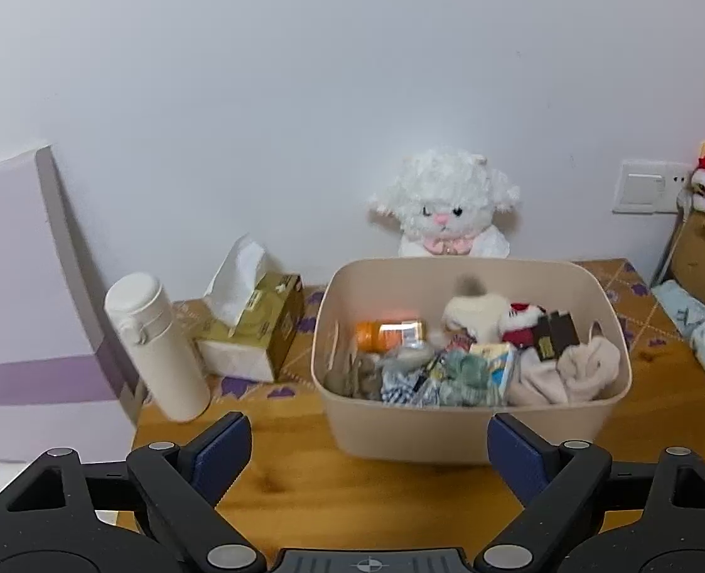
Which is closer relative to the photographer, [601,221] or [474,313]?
[474,313]

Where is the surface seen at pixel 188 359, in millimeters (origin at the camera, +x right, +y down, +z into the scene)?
(-182, 79, 492)

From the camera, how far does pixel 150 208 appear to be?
0.604 metres

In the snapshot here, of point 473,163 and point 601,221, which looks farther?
point 601,221

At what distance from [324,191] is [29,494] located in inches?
22.26

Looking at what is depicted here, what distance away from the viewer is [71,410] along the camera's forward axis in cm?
66.9

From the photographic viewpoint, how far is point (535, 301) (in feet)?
1.753

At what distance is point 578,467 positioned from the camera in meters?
0.083

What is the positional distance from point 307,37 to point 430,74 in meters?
0.153

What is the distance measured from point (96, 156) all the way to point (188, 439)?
15.25 inches

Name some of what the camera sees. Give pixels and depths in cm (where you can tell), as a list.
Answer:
- orange bottle (388,334)
- beige plastic bin (466,431): 38.9 cm
- white flask (156,347): 44.4 cm
- small white plush (476,312): 50.7 cm
- white lamb plush (444,208): 51.3 cm
- tissue box (256,331): 53.5 cm

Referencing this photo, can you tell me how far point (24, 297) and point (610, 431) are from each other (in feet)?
2.634

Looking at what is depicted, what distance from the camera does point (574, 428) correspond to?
381 mm

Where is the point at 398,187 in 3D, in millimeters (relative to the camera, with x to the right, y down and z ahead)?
(53, -116, 536)

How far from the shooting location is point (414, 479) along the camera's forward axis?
441mm

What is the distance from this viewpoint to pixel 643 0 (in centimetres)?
43.8

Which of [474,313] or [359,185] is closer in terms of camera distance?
[474,313]

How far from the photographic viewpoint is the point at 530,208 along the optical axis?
64.0cm
